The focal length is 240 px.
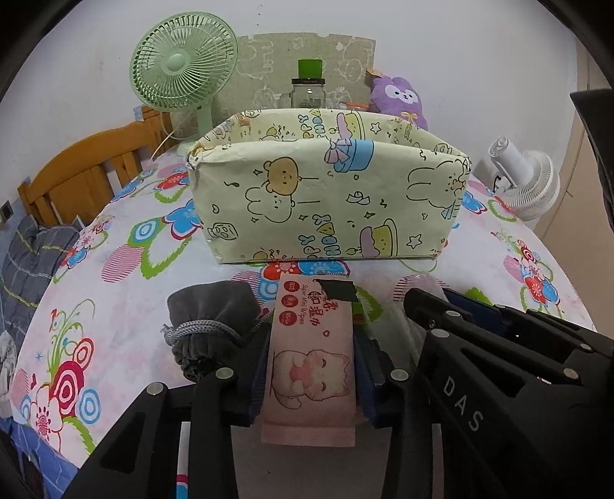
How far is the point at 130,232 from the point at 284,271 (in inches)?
8.25

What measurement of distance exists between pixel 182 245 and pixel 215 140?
0.351 ft

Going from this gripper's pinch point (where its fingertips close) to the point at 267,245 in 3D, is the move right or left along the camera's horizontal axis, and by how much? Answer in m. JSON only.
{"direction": "left", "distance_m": 0.030}

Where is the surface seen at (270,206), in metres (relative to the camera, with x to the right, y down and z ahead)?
(-0.024, -0.039, 0.143)

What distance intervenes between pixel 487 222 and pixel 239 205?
1.014 ft

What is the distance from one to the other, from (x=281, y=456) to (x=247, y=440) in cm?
2.0

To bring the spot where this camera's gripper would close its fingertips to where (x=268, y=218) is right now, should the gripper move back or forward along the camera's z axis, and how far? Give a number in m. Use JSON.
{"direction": "forward", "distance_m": 0.019}

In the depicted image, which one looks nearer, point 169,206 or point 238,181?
point 238,181

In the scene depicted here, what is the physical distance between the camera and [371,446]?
0.096 metres

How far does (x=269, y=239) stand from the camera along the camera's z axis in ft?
0.537

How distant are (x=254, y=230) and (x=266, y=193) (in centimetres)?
3.0

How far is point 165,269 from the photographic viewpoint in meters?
0.185

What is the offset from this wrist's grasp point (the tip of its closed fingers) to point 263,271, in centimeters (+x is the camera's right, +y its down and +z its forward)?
(-3.6, -3.2, 5.4)

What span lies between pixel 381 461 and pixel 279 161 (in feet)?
0.567

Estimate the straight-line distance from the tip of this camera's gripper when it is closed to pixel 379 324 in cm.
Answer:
5.2

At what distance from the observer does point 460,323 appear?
3.23 inches

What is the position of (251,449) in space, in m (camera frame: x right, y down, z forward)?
(-0.030, 0.095, 0.095)

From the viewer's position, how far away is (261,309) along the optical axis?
159 mm

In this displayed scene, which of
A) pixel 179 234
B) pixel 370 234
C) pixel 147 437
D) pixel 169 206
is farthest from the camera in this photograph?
pixel 169 206

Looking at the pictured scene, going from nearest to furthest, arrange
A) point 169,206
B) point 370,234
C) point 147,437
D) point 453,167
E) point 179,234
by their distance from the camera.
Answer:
1. point 147,437
2. point 453,167
3. point 370,234
4. point 179,234
5. point 169,206

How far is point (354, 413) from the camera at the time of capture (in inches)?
3.44

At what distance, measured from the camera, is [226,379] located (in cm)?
7.3

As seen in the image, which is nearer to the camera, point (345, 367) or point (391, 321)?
point (345, 367)

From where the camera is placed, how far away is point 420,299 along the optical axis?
12.1cm

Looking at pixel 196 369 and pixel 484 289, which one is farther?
pixel 484 289

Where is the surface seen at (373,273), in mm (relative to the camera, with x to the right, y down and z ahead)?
(51, 4, 184)

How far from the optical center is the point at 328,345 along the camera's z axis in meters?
0.106
